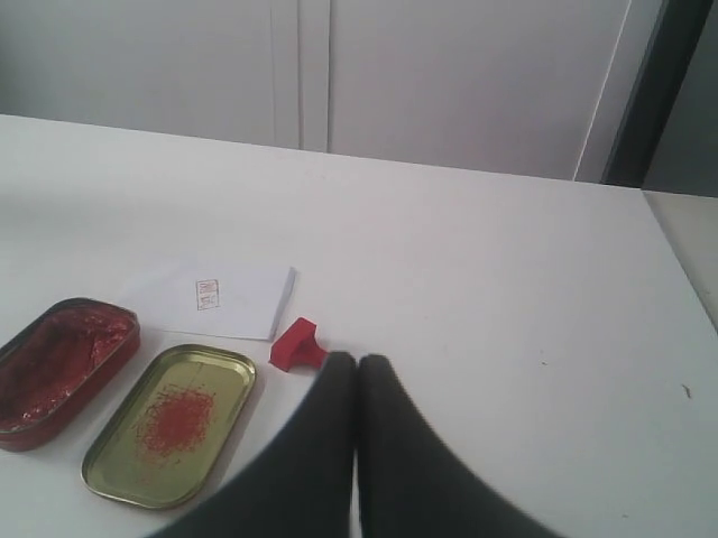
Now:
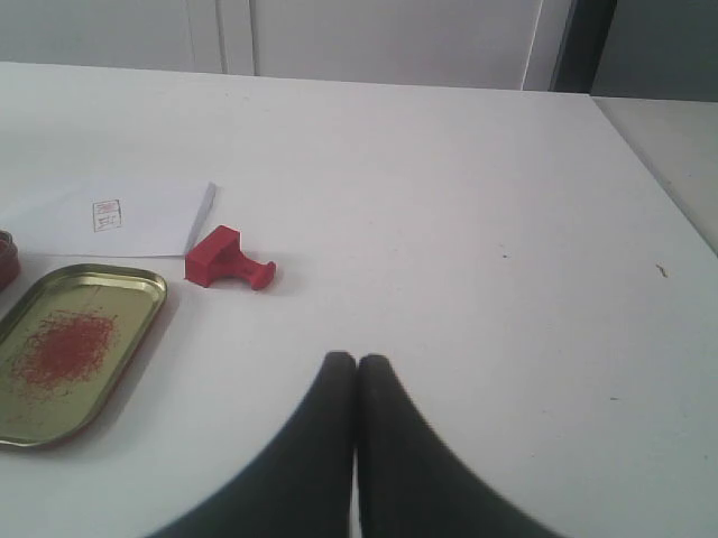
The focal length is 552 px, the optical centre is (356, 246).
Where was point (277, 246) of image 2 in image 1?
[345, 334]
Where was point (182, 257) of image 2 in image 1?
[267, 341]
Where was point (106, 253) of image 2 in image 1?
[206, 332]
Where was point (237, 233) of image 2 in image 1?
[314, 326]
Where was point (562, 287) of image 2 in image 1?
[593, 399]
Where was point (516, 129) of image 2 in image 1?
[566, 225]
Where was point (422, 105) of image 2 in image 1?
[480, 193]
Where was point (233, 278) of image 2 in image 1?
[308, 365]
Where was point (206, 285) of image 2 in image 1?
[287, 370]
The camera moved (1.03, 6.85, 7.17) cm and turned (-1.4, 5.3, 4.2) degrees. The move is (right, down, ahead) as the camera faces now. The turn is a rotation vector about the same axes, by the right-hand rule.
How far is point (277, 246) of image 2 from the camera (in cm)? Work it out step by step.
Match in image 1: (345, 334)
Lens distortion: small
Without the rotation = (345, 334) rotated by (1.4, -5.3, -4.2) degrees = (300, 323)
Shift in y = 323 - 246 = 77 px
Pixels from centre = 323 - 246 = 77 px
Depth = (focal length * move down - pixels from centre * move ahead) / shift = (552 * 6.85 - 77 * 7.17) / 77 = (3781.2 - 552.09) / 77 = 3229.11 / 77 = 41.9 cm
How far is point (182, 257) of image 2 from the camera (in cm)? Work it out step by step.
Match in image 1: (267, 341)
Lens distortion: small
Without the rotation = (267, 341) rotated by (1.4, -5.3, -4.2) degrees = (221, 337)
Shift in y = 337 - 257 = 80 px
Pixels from centre = 337 - 246 = 91 px
Depth = (focal length * move down - pixels from centre * move ahead) / shift = (552 * 6.85 - 91 * 7.17) / 80 = (3781.2 - 652.47) / 80 = 3128.73 / 80 = 39.1 cm
